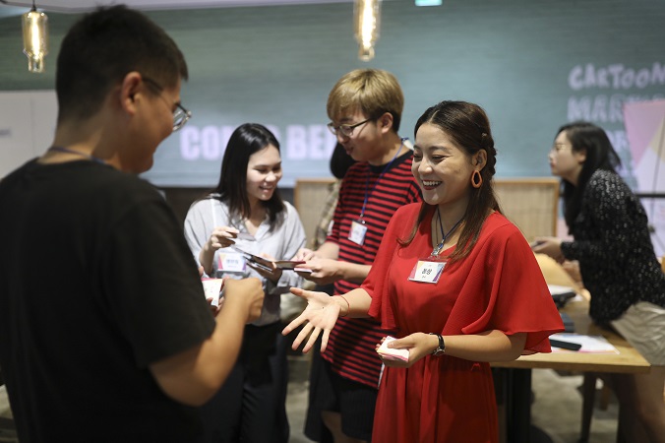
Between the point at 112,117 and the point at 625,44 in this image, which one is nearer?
the point at 112,117

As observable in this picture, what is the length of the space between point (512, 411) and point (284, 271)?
1.35m

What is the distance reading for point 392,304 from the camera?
5.65 ft

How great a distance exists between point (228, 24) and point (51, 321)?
182 inches

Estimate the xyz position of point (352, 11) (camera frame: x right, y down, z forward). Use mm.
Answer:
(176, -1836, 5078)

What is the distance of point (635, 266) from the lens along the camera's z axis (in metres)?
2.54

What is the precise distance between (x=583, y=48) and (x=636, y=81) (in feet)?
1.68

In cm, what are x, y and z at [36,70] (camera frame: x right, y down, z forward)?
(-149, -76, 292)

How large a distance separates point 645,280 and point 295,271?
1572 millimetres

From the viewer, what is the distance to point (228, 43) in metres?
5.23

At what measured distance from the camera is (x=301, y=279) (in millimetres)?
2559

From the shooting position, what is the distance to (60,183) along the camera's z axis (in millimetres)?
1003

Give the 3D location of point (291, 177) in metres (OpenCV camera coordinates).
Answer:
(-0.37, -0.40, 5.29)

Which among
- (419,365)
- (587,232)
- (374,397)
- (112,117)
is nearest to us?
(112,117)

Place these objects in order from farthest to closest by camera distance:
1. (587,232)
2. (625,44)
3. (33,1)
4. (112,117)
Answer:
(625,44) > (33,1) > (587,232) > (112,117)

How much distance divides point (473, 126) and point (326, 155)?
369 centimetres

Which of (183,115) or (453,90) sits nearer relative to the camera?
(183,115)

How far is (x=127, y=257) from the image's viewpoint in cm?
95

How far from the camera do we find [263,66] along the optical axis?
5250 millimetres

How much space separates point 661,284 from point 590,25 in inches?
120

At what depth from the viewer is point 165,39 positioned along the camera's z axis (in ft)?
3.66

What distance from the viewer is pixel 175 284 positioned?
99 cm

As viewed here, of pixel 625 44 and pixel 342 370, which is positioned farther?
pixel 625 44
